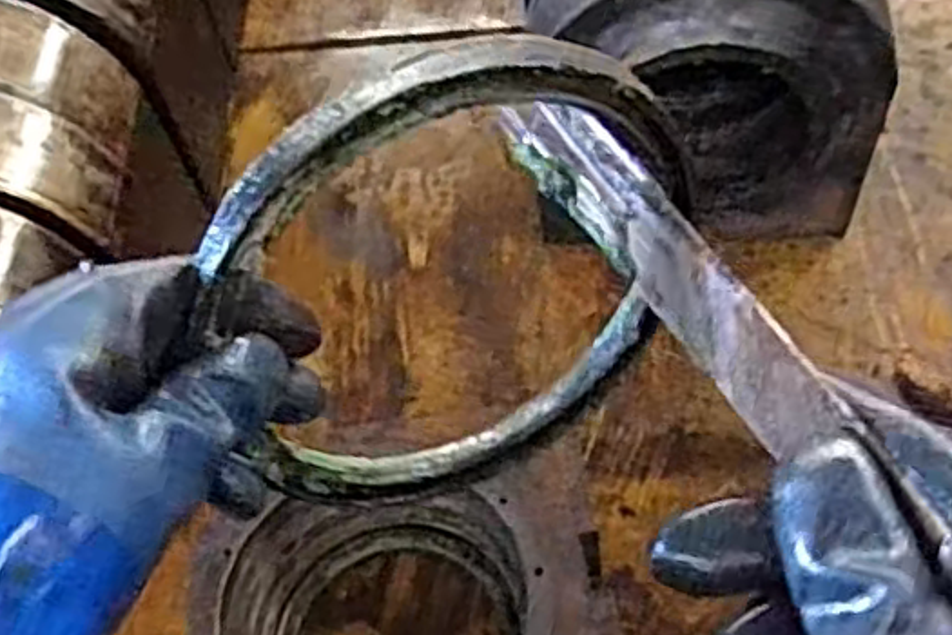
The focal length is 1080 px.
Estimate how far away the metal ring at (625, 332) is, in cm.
40.1
